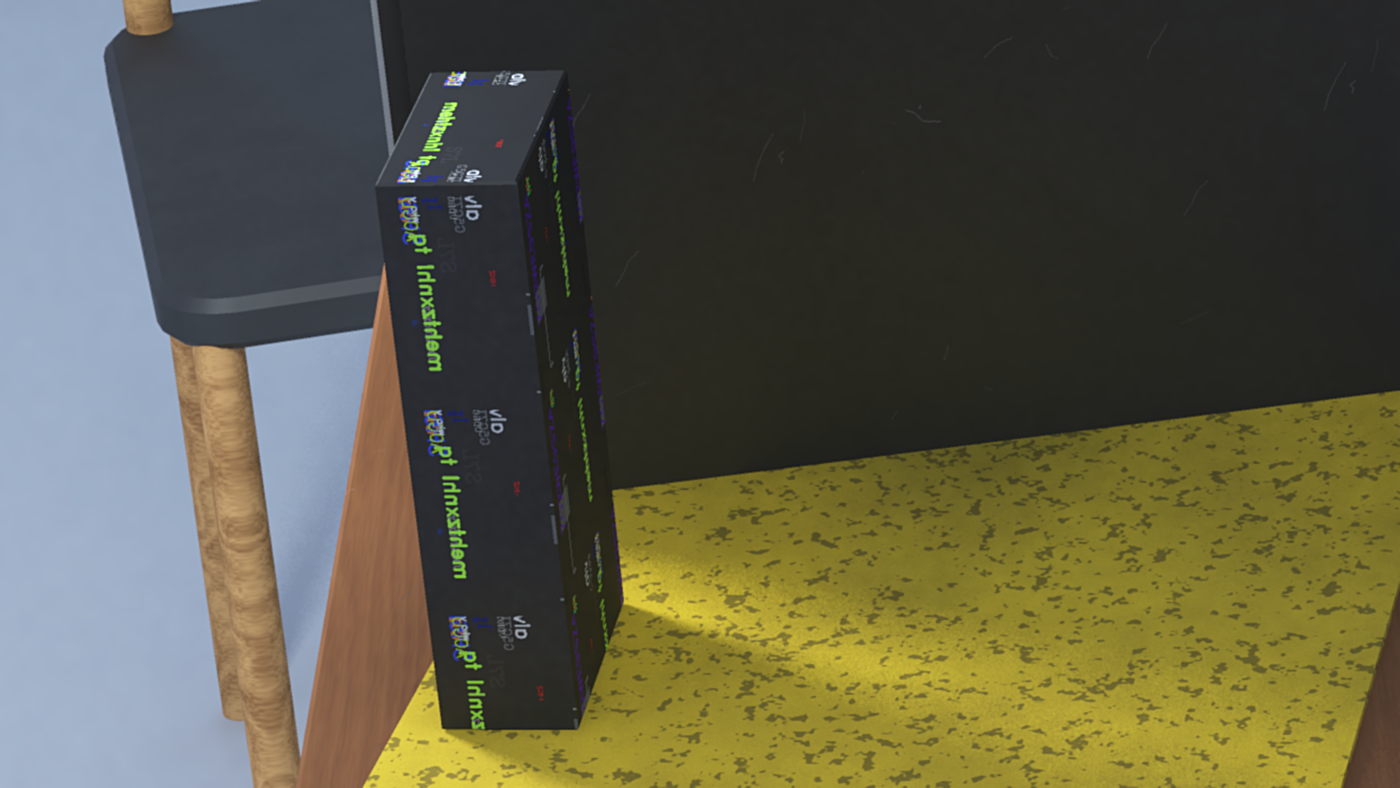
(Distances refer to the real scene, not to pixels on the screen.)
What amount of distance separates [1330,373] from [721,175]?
212 millimetres

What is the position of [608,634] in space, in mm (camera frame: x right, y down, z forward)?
(-28, 73, 1906)

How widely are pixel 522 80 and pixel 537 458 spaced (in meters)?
0.115

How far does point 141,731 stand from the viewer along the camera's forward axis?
3.845 m

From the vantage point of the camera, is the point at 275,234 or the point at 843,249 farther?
the point at 275,234

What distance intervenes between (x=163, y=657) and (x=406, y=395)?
2133mm

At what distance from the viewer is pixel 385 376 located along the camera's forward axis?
6.878 ft

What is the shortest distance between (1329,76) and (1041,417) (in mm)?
145

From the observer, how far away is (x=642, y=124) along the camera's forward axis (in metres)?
1.946

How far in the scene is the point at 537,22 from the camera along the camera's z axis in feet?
6.325

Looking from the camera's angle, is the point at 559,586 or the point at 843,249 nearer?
the point at 559,586

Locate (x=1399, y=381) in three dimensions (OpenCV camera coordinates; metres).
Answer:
(0.225, -0.004, 2.012)

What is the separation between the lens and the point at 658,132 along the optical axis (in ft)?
6.391

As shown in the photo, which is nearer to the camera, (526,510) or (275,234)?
(526,510)

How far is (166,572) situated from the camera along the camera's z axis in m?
4.033

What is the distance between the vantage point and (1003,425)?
2.004 m

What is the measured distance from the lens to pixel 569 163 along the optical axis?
1.854 meters
